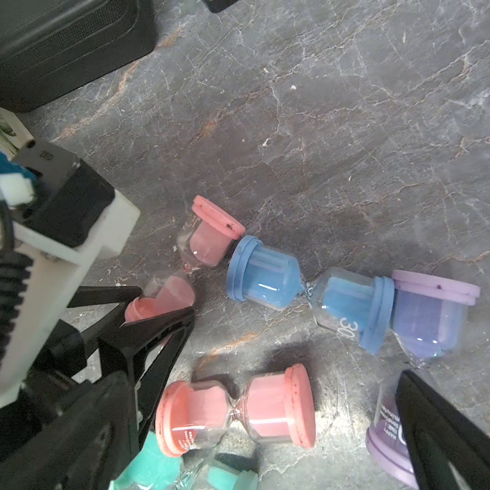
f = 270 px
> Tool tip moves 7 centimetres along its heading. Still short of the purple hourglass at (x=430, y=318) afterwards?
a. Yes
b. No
b.
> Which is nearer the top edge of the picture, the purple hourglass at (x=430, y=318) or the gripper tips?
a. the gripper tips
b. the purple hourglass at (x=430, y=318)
b.
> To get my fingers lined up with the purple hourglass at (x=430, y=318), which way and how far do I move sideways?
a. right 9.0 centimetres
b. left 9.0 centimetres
a.
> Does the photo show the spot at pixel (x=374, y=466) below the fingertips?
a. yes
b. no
a.
